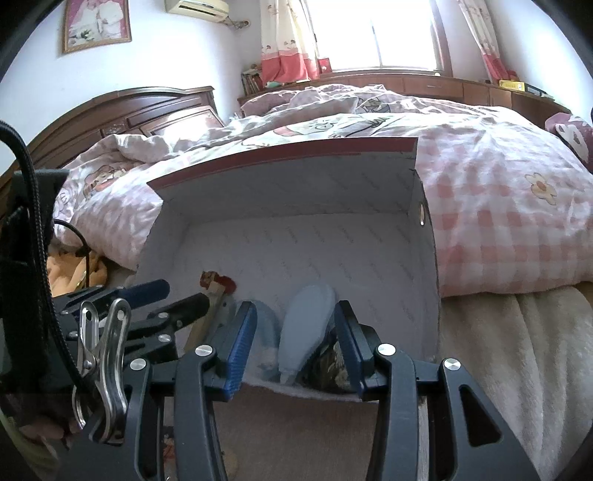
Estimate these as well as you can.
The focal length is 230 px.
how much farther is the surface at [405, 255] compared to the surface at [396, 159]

37 millimetres

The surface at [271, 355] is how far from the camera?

162 millimetres

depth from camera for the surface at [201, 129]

1448 millimetres

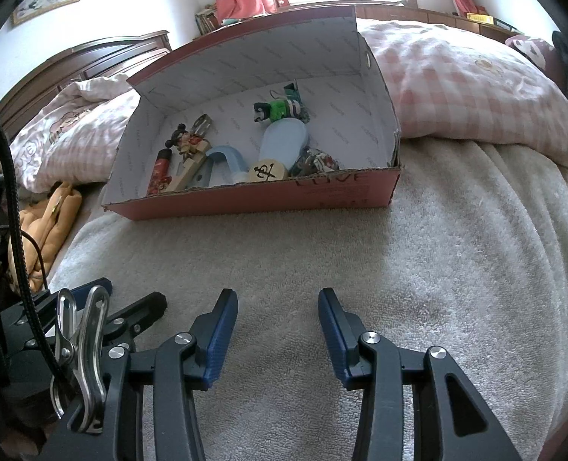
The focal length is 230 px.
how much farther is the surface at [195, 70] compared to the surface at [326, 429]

128 millimetres

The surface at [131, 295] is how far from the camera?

162 millimetres

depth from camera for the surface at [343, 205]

164 millimetres

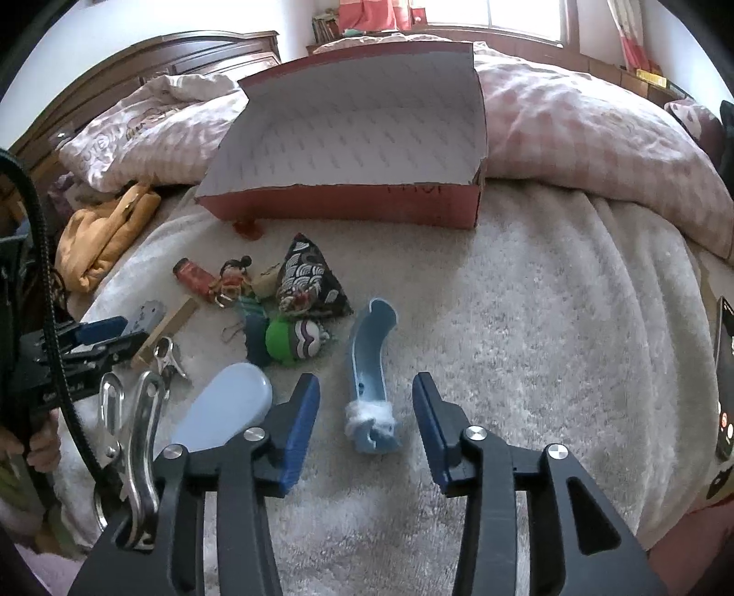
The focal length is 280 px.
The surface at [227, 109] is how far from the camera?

368 millimetres

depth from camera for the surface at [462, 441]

74 millimetres

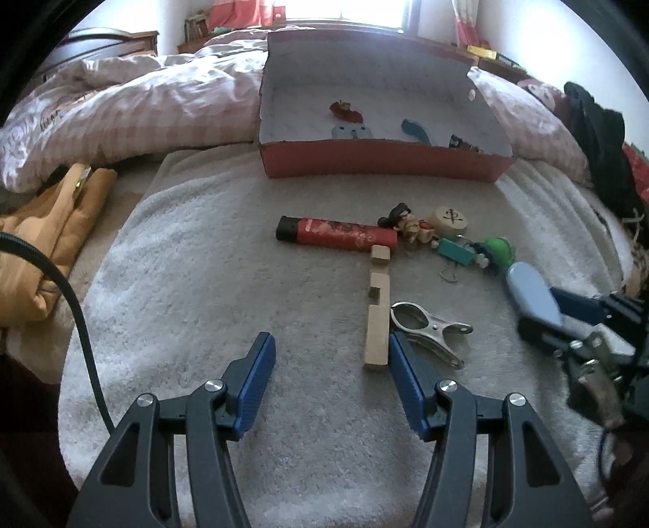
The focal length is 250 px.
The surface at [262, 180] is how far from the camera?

221 millimetres

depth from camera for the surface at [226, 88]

247 millimetres

